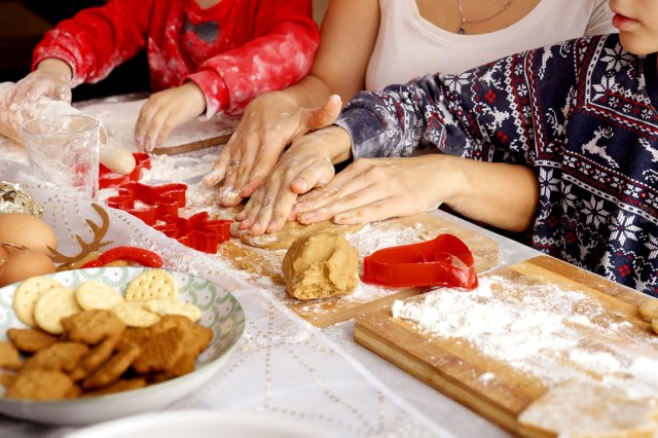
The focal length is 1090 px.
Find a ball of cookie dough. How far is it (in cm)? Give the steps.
Pixel: (321, 266)
Endpoints: (284, 274), (358, 259)
Size in pixels = √((358 − 284)² + (274 − 259)²) = 76 px
Actual size ≈ 6.7 cm
Depth = focal length × actual size ÷ size in pixels = 1090 × 6.7 ÷ 76 = 96.1 cm
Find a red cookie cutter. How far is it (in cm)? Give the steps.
Pixel: (423, 264)
Endpoints: (363, 267), (474, 263)
Size in pixels = √((474 − 363)² + (267 − 263)²) = 111 px
Actual size ≈ 10.2 cm
Depth = focal length × actual size ÷ size in pixels = 1090 × 10.2 ÷ 111 = 100.2 cm
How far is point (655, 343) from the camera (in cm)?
89.6
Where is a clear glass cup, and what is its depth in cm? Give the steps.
Pixel: (65, 151)
Endpoints: (37, 118), (97, 193)
Size in pixels = √((97 − 37)² + (193 − 118)²) = 96 px
Actual size ≈ 10.4 cm
Depth = focal length × actual size ÷ size in pixels = 1090 × 10.4 ÷ 96 = 118.1 cm
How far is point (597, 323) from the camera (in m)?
0.922
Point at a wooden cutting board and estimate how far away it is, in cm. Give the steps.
Pixel: (364, 294)
Endpoints: (251, 282), (494, 243)
Size in pixels = √((494 − 251)² + (282 − 243)²) = 246 px
Actual size ≈ 23.7 cm
Depth = focal length × actual size ÷ size in pixels = 1090 × 23.7 ÷ 246 = 105.0 cm
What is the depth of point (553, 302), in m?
0.953
